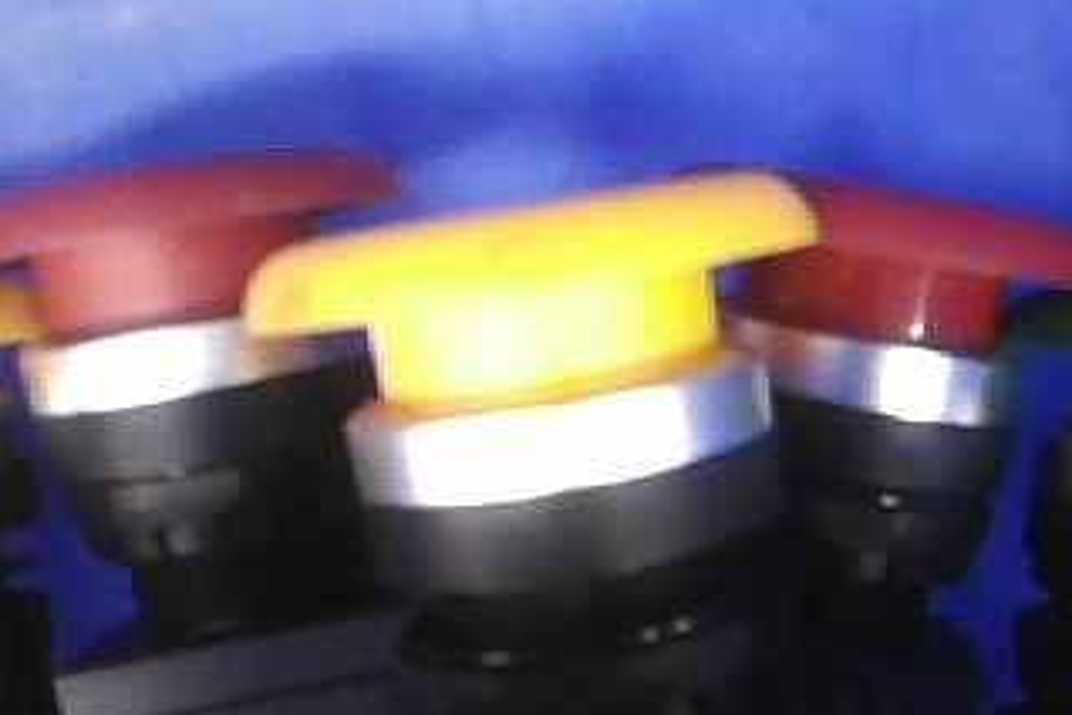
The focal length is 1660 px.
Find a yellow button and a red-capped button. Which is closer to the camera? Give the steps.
Yellow button: at (574, 295), depth: about 10.2 cm
Red-capped button: at (153, 244), depth: about 12.7 cm
Compare the depths: 10.2 < 12.7
Closer: yellow button
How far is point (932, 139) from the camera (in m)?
0.149
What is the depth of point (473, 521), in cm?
10.4
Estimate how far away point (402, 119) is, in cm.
15.1
